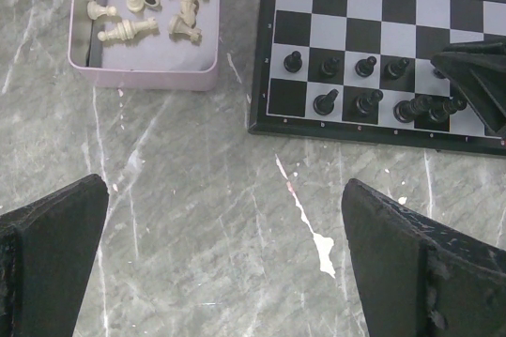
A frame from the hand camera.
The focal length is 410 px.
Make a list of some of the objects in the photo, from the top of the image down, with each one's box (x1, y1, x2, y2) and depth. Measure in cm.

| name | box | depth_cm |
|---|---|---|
| white chess piece | [86, 1, 117, 21] | 35.2 |
| white chess piece | [169, 15, 201, 43] | 35.5 |
| white chess piece | [98, 18, 159, 42] | 35.0 |
| black chess piece | [284, 51, 302, 73] | 34.5 |
| black chess piece | [355, 56, 377, 78] | 34.8 |
| black chess piece | [320, 57, 341, 78] | 34.6 |
| black chess piece | [383, 58, 410, 80] | 34.9 |
| black chess piece | [314, 89, 339, 115] | 33.6 |
| black chess piece | [354, 89, 383, 117] | 34.3 |
| black chess piece | [393, 95, 434, 123] | 34.2 |

